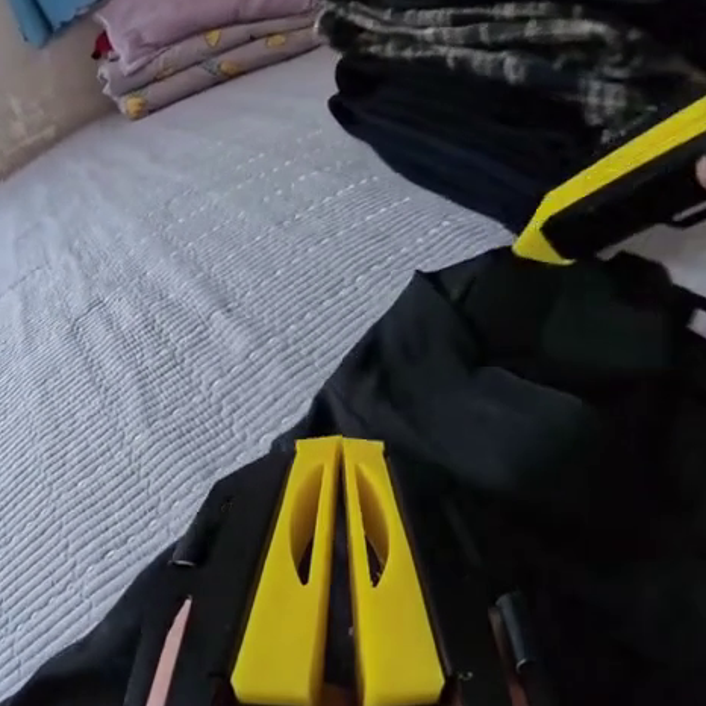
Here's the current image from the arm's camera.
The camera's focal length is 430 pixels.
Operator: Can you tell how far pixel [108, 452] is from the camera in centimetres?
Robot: Roughly 30.3 cm
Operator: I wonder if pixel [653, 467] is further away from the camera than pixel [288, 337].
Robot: No
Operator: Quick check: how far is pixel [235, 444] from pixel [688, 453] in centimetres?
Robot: Roughly 30.8 cm
